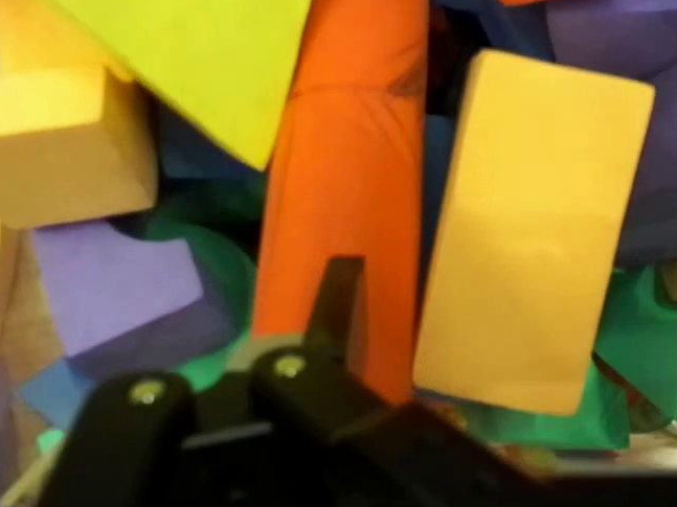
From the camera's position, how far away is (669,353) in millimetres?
209

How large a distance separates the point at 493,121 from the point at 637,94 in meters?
0.031

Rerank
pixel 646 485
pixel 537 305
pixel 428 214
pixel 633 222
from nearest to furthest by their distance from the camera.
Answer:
1. pixel 646 485
2. pixel 537 305
3. pixel 428 214
4. pixel 633 222

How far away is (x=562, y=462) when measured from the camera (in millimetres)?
253

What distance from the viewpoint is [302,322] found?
16.8 centimetres

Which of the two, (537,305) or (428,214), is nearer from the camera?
(537,305)

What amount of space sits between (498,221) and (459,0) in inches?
3.63

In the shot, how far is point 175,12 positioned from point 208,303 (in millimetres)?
75

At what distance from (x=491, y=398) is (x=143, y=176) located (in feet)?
0.337

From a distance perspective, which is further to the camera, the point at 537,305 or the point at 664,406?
the point at 664,406

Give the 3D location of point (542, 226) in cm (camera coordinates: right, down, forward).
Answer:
(4.4, -0.6, 16.0)

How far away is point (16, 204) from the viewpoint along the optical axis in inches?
7.86

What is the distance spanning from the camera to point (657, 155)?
0.195 metres

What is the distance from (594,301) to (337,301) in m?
0.061

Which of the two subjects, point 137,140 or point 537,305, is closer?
point 537,305

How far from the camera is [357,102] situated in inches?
6.96

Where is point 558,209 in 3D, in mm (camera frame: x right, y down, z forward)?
(47, -9, 159)

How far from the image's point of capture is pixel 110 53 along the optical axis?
6.90 inches

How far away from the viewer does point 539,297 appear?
6.40 inches

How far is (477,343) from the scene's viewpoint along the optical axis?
0.166 meters

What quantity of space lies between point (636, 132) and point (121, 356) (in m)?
0.141

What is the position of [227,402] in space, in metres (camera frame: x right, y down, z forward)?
(-0.016, 0.022, 0.116)

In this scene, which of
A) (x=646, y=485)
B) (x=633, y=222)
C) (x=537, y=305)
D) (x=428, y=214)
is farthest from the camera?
(x=633, y=222)
